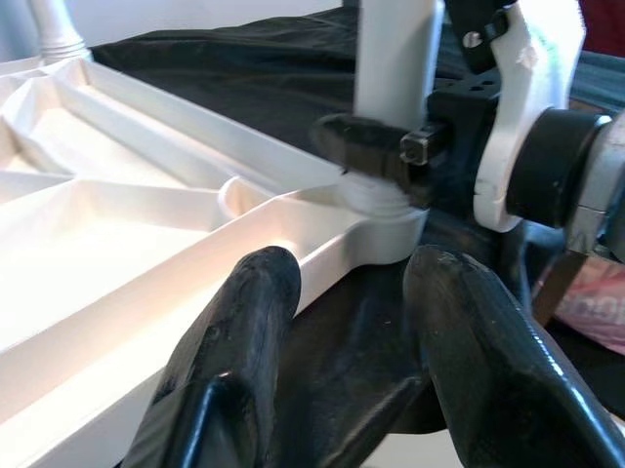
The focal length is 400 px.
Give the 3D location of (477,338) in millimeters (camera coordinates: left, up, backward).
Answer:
(-26, -17, -64)

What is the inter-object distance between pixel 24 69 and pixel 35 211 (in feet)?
0.994

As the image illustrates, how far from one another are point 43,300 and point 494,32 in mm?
232

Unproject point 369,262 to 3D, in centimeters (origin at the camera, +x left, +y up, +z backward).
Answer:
(-3.0, -1.7, -22.2)

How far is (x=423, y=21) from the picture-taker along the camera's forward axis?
16.5cm

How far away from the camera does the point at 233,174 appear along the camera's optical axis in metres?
0.256

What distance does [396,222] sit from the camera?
0.677 ft

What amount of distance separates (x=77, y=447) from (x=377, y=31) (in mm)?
187

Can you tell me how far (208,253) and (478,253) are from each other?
15.5 centimetres

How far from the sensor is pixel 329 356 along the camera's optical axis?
184 mm

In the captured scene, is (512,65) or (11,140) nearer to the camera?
(512,65)

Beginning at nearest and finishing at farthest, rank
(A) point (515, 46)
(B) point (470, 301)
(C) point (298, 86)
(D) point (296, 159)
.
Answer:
(B) point (470, 301) → (A) point (515, 46) → (D) point (296, 159) → (C) point (298, 86)

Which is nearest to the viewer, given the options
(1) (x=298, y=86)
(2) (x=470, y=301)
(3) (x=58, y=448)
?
(2) (x=470, y=301)

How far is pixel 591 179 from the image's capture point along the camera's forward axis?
14.7 centimetres

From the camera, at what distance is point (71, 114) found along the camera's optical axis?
1.324 ft

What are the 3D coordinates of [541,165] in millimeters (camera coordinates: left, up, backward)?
(-86, 26, -151)

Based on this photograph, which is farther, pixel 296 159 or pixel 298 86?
pixel 298 86

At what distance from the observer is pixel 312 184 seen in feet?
0.768

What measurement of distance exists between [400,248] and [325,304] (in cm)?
5.2

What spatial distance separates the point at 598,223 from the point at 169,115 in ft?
1.031

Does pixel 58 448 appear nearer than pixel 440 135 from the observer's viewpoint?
Yes

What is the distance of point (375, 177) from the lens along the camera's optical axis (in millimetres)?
193

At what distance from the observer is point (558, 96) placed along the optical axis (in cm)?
16.0
